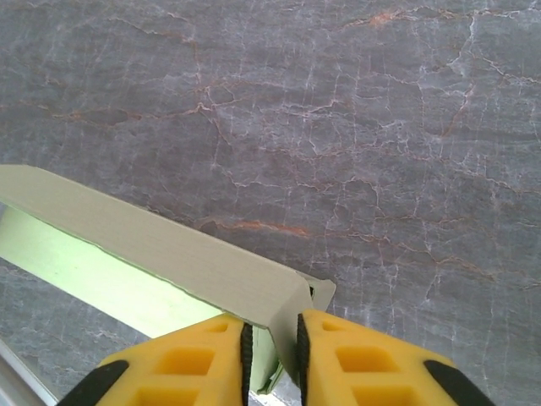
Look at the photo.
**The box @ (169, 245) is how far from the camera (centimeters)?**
about 11.4 centimeters

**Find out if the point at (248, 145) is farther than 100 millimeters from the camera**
yes

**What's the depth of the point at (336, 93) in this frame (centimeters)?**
about 23.9 centimeters

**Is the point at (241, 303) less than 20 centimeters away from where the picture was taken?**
yes

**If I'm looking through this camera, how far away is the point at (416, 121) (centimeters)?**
about 22.0 centimeters

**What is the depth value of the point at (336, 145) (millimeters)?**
about 230 millimeters

